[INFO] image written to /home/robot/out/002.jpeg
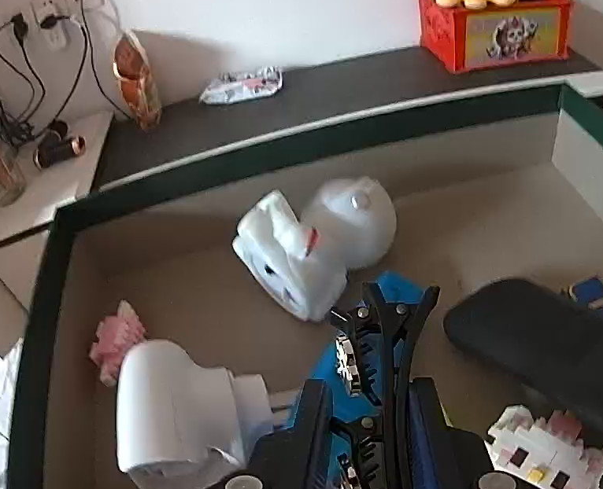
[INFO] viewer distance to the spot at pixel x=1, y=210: 0.921 m.
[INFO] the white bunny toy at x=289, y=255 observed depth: 0.190 m.
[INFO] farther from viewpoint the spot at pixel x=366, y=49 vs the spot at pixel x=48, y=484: The spot at pixel x=366, y=49.
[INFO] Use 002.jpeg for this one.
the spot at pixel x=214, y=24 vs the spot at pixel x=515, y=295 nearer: The spot at pixel x=515, y=295.
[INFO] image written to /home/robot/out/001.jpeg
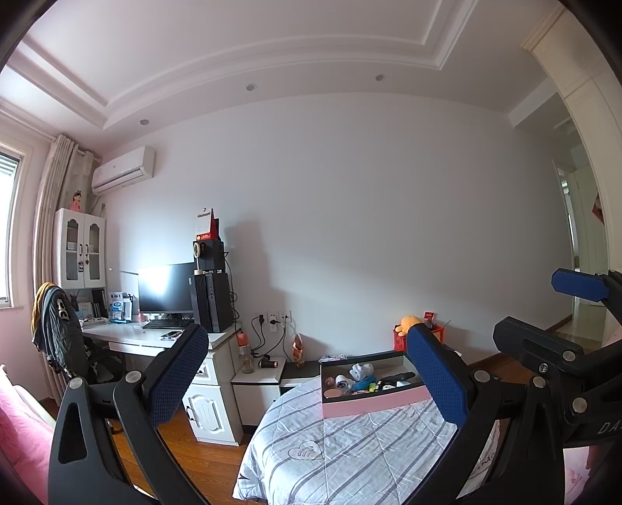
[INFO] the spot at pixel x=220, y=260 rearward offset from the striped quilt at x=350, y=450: 1.202 m.
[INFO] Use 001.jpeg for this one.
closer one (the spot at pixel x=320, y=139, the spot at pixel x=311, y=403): The spot at pixel x=311, y=403.
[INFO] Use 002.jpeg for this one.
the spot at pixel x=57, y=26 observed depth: 0.944 m.
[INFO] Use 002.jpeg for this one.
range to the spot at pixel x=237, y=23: 1.057 m.
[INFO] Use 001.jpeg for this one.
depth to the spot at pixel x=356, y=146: 1.753 m.
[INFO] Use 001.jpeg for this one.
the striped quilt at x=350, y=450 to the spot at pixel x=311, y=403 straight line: 0.223 m.
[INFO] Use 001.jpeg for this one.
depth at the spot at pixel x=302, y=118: 1.791 m.
